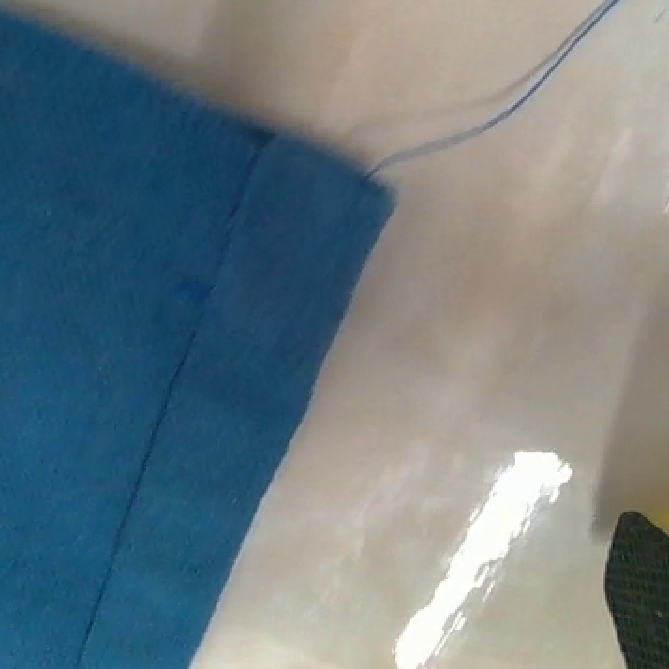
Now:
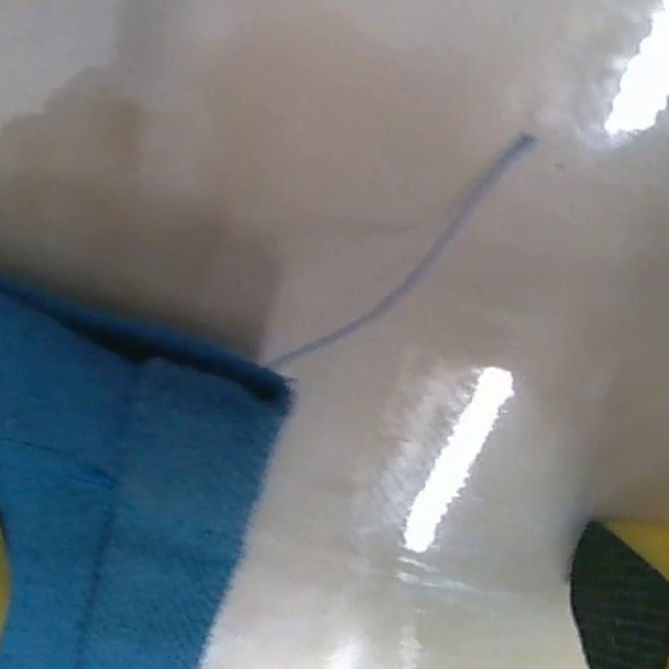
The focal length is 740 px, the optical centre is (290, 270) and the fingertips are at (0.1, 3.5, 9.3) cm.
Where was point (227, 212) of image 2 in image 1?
[353, 38]
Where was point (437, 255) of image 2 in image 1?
[531, 92]
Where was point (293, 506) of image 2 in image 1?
[363, 365]
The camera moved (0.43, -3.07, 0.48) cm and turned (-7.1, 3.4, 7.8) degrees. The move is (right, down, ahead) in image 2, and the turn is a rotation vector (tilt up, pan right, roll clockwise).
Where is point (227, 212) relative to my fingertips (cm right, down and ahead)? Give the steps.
In image 1: (353, 38)
Lens distortion: small
Without the rotation = (353, 38) rotated by (7.1, -3.4, -7.8) degrees = (271, -70)
Shift in y = -70 - 212 = -282 px
Pixels from centre = -70 - 270 = -340 px
Depth = (focal length * move down - pixels from centre * move ahead) / shift = (740 * (-3.07) - (-340) * 0.48) / (-282) = (-2271.8 - (-163.2)) / (-282) = -2108.6 / (-282) = 7.5 cm
Right of the camera = (x - centre x) * depth / focal length = (227 - 290) * 7.5 / 740 = -0.6 cm
Down from the camera = (y - centre y) * depth / focal length = (212 - 270) * 7.5 / 740 = -0.6 cm
From the fingertips = (right, down, depth) - fingertips = (-0.6, -0.6, 7.5) - (0.1, 3.5, 9.3) = (-0.7, -4.1, -1.8) cm
Between the fingers? no
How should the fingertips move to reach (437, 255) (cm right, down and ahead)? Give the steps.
In image 1: (531, 92)
Lens distortion: small
Without the rotation = (531, 92) rotated by (7.1, -3.4, -7.8) degrees = (459, -34)
Shift in y = -34 - 255 = -289 px
Pixels from centre = -34 - 270 = -304 px
Depth = (focal length * move down - pixels from centre * move ahead) / shift = (740 * (-3.07) - (-304) * 0.48) / (-289) = (-2271.8 - (-145.92)) / (-289) = -2125.88 / (-289) = 7.4 cm
Right of the camera = (x - centre x) * depth / focal length = (437 - 290) * 7.4 / 740 = 1.5 cm
Down from the camera = (y - centre y) * depth / focal length = (255 - 270) * 7.4 / 740 = -0.1 cm
From the fingertips = (right, down, depth) - fingertips = (1.5, -0.1, 7.4) - (0.1, 3.5, 9.3) = (1.4, -3.6, -1.9) cm
Between the fingers? no
